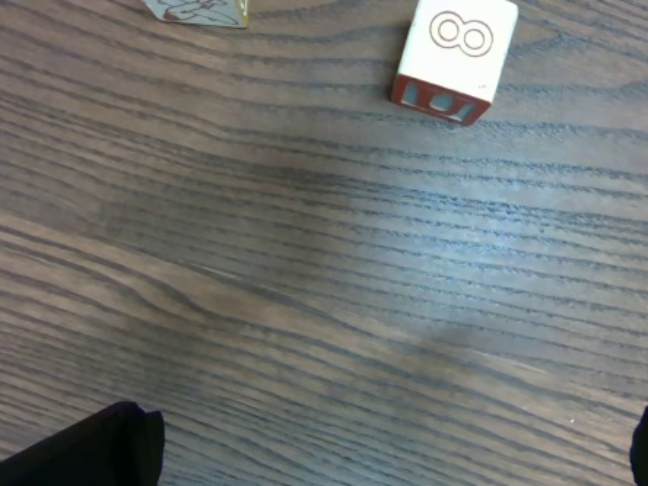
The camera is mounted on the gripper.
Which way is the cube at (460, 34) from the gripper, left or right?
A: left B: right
B: right
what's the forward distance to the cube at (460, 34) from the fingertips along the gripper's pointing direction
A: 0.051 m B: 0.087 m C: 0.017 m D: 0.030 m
B: 0.087 m
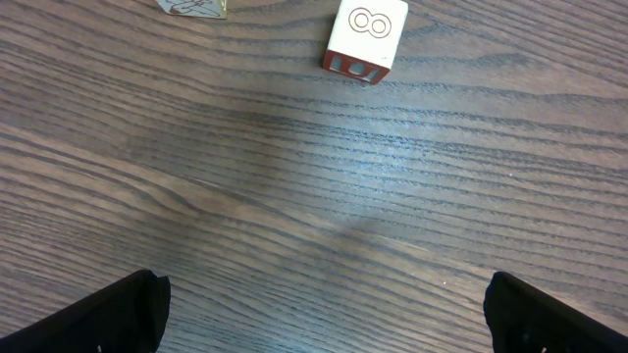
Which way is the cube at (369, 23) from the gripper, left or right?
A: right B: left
A: right
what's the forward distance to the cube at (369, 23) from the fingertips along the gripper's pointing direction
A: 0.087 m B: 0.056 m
A: 0.087 m
